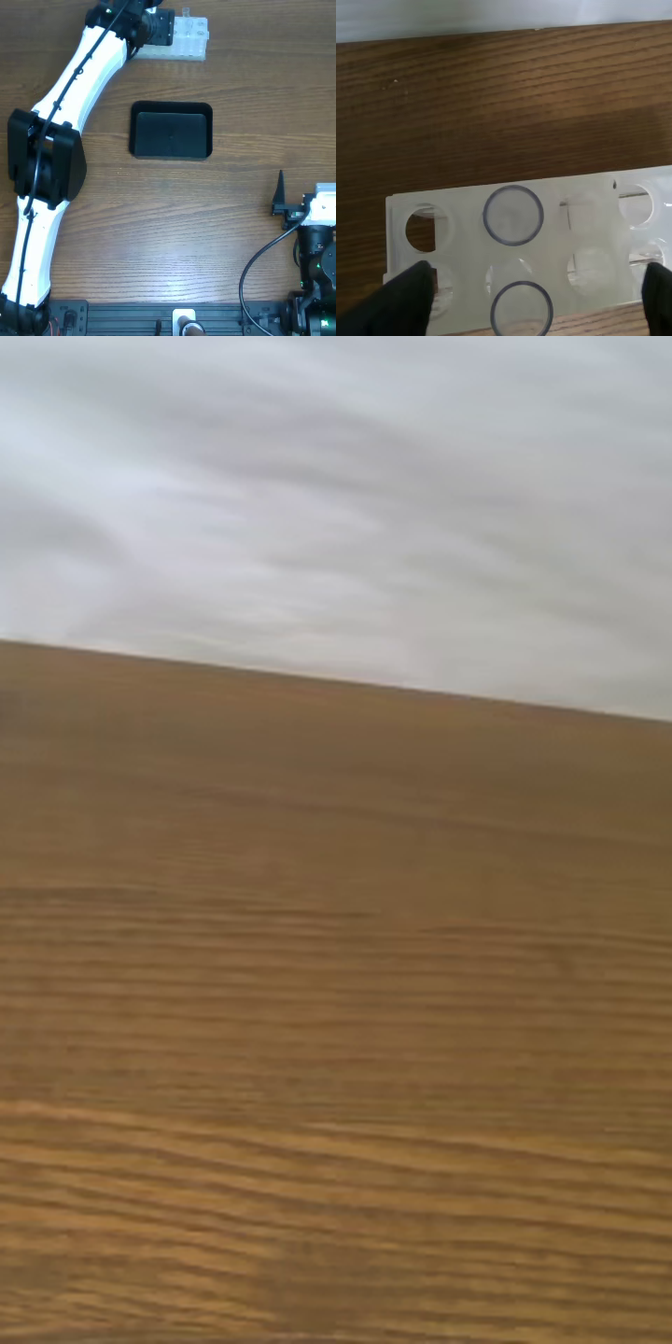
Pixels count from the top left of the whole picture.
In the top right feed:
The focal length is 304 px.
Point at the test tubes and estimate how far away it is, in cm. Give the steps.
Pixel: (514, 214)
Endpoints: (499, 188), (526, 241)
Span in pixels = √((526 − 499)² + (241 − 188)²) = 59 px
Actual span ≈ 2.4 cm
Depth = focal length × actual span / span in pixels = 304 × 2.4 / 59 = 12.4 cm
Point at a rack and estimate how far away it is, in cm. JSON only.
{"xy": [594, 219], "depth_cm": 12.5}
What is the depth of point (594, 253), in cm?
12.4
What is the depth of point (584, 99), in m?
0.24
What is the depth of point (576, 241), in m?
0.12
